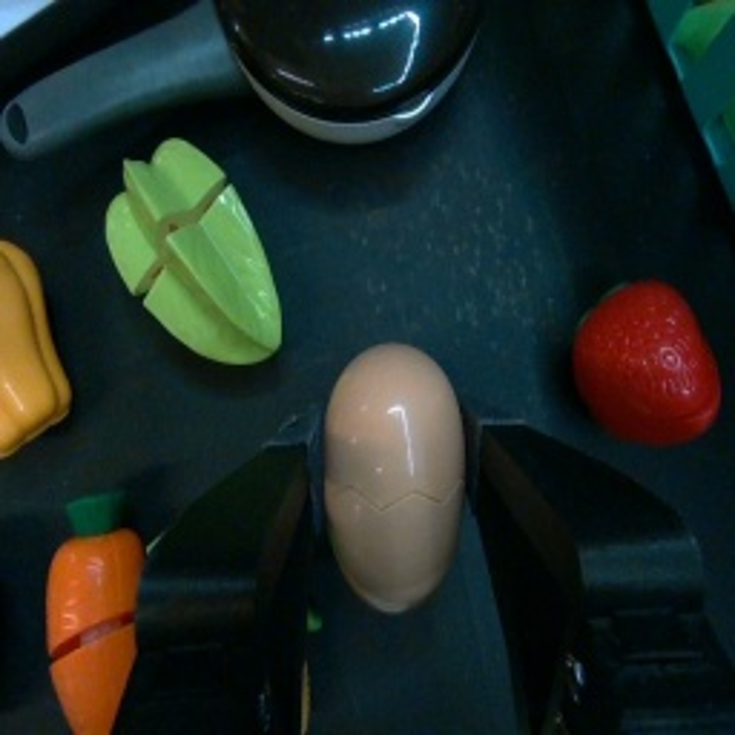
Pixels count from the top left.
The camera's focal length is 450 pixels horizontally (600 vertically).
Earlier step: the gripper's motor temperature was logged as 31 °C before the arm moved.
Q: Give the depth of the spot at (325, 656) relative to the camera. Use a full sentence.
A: Along the camera's viewing axis, the spot at (325, 656) is 0.180 m out.
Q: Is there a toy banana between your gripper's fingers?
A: No, there isn't.
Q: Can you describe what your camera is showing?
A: My gripper's black fingers are around a brown toy egg above a dark surface, with toy produce and a dark pan with a grey handle nearby.
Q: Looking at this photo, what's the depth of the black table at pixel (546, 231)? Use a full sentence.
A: Seen from the camera, the black table at pixel (546, 231) lies at a depth of 0.187 m.
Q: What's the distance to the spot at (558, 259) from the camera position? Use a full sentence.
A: Relative to the camera, the spot at (558, 259) sits at a depth of 0.185 m.
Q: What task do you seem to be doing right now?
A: Picking up a toy egg.
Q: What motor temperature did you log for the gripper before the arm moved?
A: The gripper's motor temperature was logged as 31 °C.
